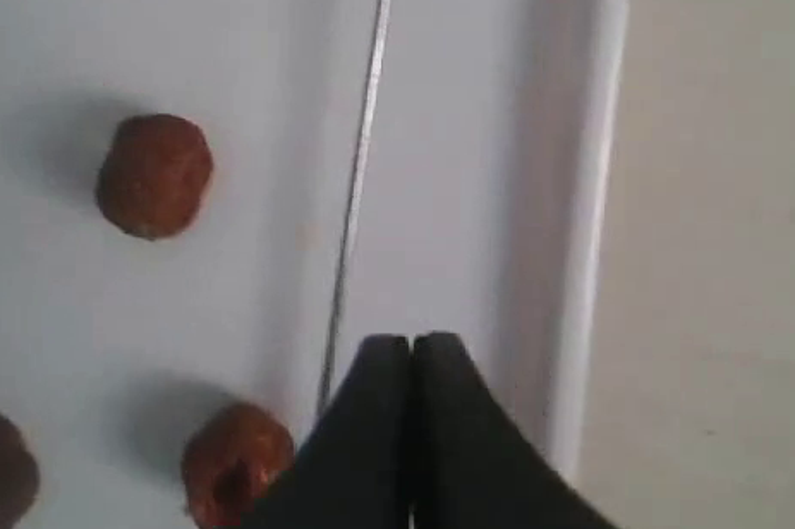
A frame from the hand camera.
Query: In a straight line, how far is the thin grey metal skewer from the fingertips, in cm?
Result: 9 cm
